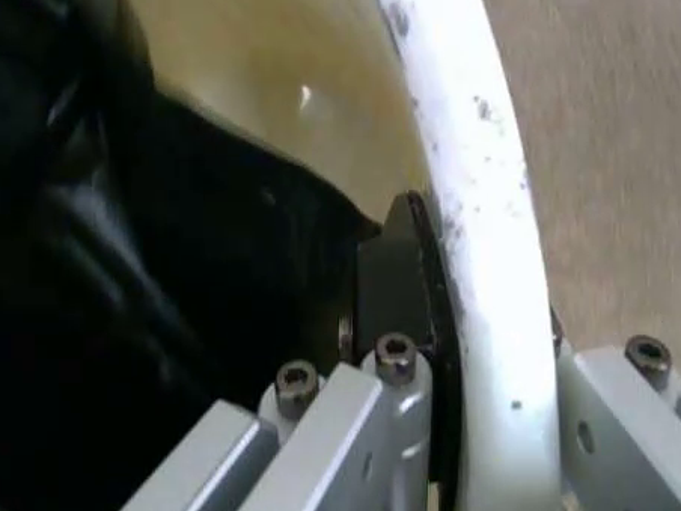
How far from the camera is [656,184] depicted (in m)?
0.378

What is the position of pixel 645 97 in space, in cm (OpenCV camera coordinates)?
(25.1, -9.7, 38.1)

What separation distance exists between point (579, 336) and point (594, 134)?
0.127 metres

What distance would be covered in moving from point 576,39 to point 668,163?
10.6 centimetres

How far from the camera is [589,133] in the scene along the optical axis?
0.395 meters

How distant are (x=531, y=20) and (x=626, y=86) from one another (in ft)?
0.293

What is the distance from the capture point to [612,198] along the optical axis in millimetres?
389

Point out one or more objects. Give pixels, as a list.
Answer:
- rim wall (493, 305)

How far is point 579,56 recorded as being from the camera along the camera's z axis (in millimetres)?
398

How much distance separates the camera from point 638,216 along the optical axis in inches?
15.07

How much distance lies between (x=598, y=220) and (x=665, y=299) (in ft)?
0.222

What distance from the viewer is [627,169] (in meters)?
0.385

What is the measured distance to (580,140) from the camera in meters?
0.398

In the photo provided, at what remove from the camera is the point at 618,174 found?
0.388 metres

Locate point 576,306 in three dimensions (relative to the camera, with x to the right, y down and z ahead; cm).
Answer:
(19.7, 3.2, 39.8)
